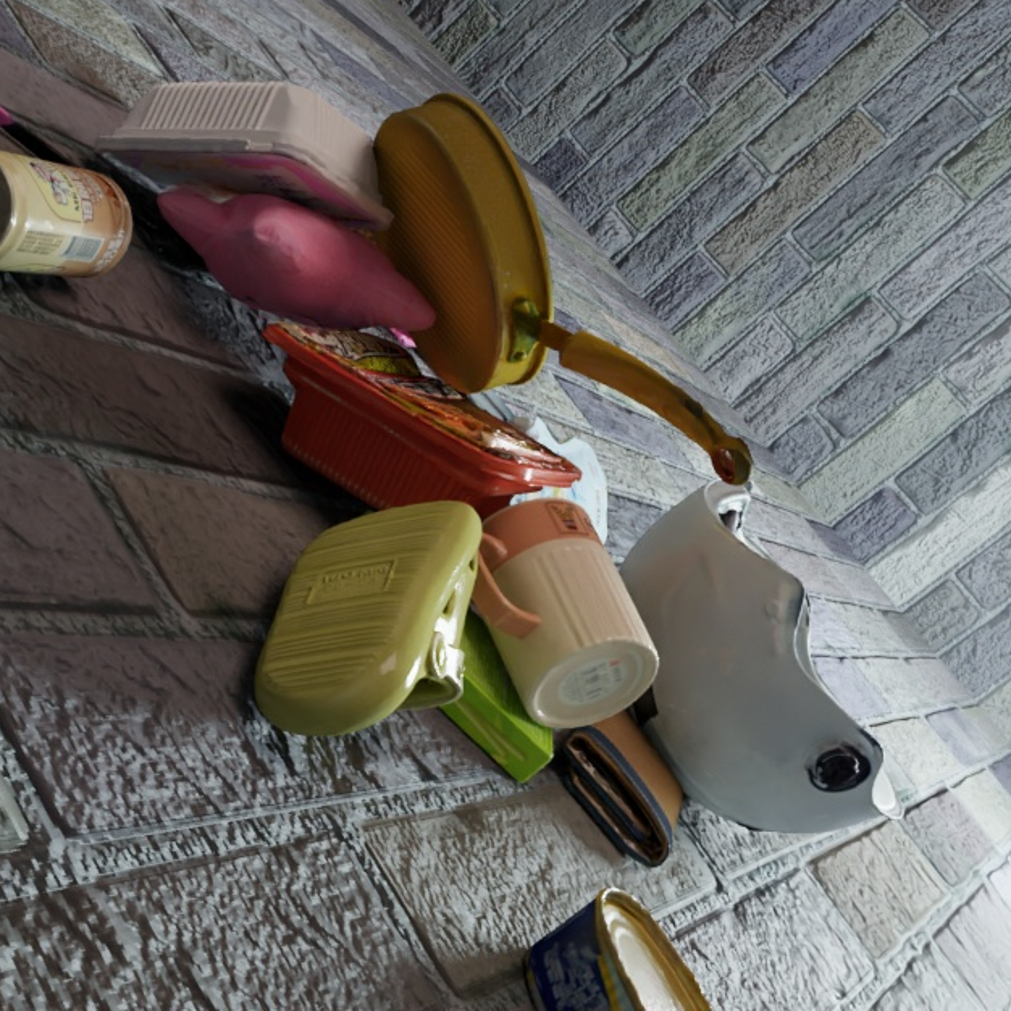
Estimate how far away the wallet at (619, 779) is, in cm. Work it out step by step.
Edge pixels: (566, 731), (661, 865)
Physical span ≈ 10.0 cm
Apparent span = √((661 - 566)² + (865 - 731)²) = 164 px
Focal length ≈ 1480 px
Distance = focal length · physical span / apparent span = 1480 · 10.0 / 164 = 90.2 cm
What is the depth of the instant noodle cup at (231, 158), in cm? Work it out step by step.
Edge pixels: (97, 146), (391, 214)
Physical span ≈ 20.1 cm
Apparent span = √((391 - 97)² + (214 - 146)²) = 302 px
Distance = focal length · physical span / apparent span = 1480 · 20.1 / 302 = 98.5 cm
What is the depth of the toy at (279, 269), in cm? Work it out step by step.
Edge pixels: (161, 211), (433, 313)
Physical span ≈ 19.3 cm
Apparent span = √((433 - 161)² + (313 - 211)²) = 290 px
Distance = focal length · physical span / apparent span = 1480 · 19.3 / 290 = 98.5 cm
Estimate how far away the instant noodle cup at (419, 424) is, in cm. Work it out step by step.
Edge pixels: (261, 331), (512, 501)
Physical span ≈ 18.5 cm
Apparent span = √((512 - 261)² + (501 - 331)²) = 303 px
Distance = focal length · physical span / apparent span = 1480 · 18.5 / 303 = 90.4 cm
